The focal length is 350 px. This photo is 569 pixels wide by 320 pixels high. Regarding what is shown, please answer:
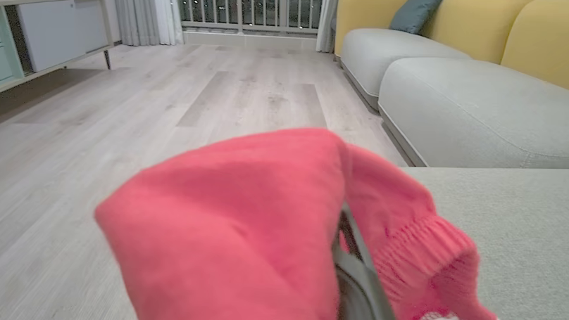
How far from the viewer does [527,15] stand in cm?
153.4

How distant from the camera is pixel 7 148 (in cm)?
152.9

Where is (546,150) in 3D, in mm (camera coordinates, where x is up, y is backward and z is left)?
(21, -717, -577)

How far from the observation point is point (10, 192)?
4.020 ft

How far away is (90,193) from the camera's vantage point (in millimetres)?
1222

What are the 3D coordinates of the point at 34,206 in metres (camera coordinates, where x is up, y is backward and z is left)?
(-0.143, -1.155, 0.767)

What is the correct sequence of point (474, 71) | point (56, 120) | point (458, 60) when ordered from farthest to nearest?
point (56, 120) → point (458, 60) → point (474, 71)

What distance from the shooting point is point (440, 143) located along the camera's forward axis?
1.060 metres

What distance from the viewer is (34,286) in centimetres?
85.8

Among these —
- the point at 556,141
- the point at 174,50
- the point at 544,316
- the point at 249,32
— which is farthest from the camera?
the point at 249,32

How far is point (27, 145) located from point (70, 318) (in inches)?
42.71

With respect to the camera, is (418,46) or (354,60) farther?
(354,60)

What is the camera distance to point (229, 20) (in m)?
4.233

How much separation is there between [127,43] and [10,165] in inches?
112.80

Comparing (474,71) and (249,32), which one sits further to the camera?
(249,32)

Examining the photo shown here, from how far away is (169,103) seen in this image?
2.105 meters

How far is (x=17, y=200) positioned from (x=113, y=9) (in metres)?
2.993

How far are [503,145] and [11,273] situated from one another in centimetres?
121.0

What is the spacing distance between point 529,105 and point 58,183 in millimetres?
1535

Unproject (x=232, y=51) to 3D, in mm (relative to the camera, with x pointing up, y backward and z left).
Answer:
(1134, -3745, 541)

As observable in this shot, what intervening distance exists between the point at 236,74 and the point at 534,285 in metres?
2.718

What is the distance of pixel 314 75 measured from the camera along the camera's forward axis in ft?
9.436

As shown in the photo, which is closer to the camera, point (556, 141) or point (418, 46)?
point (556, 141)
